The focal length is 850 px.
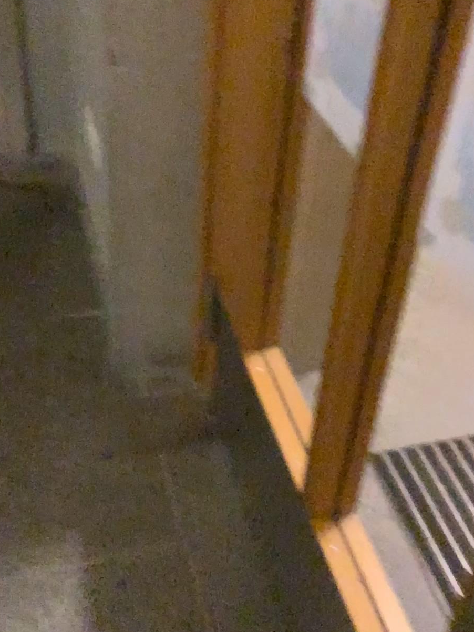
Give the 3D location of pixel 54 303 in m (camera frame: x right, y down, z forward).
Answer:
(-0.46, -0.03, 2.12)

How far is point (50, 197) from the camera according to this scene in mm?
2510

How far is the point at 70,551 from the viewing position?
160cm

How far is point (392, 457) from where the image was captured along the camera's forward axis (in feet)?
5.91

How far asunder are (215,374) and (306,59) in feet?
2.50

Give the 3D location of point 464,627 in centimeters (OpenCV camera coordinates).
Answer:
(23, 31, 87)

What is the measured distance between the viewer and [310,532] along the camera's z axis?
52.0 inches

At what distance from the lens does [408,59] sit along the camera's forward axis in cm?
81

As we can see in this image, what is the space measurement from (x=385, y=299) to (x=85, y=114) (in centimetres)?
131

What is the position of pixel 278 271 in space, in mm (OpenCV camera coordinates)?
(73, -77, 1480)

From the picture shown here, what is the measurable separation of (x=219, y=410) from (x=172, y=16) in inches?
30.7

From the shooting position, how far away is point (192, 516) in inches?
66.0

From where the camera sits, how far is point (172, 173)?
64.5 inches

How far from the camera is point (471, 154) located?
783 mm

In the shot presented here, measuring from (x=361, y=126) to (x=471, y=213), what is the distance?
21cm

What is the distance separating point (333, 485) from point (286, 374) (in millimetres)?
375

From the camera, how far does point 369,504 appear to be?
1.73 metres
